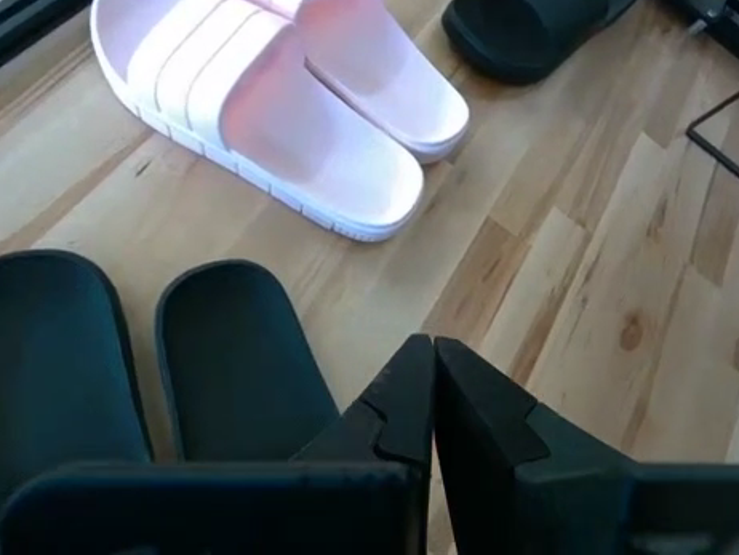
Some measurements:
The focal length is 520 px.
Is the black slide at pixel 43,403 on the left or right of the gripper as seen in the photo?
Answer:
Left.
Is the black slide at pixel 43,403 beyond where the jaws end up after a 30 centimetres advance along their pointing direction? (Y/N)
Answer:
N
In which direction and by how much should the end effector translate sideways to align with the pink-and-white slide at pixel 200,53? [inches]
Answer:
Roughly 5.0 inches left.
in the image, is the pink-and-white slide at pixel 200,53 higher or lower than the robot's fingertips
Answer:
The pink-and-white slide at pixel 200,53 is higher in the image.
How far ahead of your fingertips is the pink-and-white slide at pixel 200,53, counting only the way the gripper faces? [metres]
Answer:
Approximately 0.239 metres.
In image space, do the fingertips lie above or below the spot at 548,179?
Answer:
In the photo, the fingertips are below the spot at 548,179.
